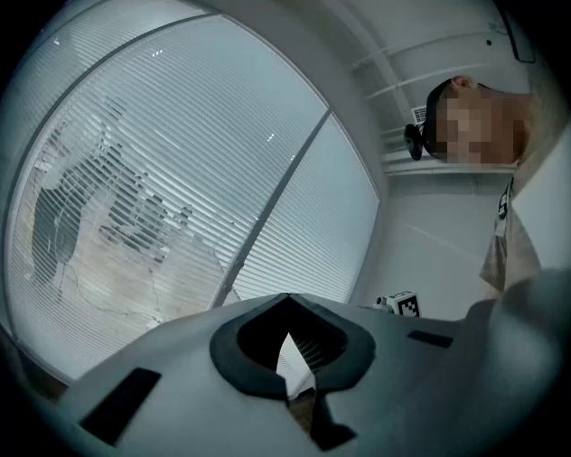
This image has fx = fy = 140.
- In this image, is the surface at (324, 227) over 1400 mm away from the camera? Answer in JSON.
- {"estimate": false}
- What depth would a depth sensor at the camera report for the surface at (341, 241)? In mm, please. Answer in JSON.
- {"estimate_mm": 1079}
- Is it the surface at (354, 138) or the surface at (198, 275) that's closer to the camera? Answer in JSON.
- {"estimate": "surface at (198, 275)"}
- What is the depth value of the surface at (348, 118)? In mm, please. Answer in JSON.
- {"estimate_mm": 1086}
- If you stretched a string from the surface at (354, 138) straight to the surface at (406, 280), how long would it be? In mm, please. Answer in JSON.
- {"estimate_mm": 1542}
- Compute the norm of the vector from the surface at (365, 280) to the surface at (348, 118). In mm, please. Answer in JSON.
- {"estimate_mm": 1729}
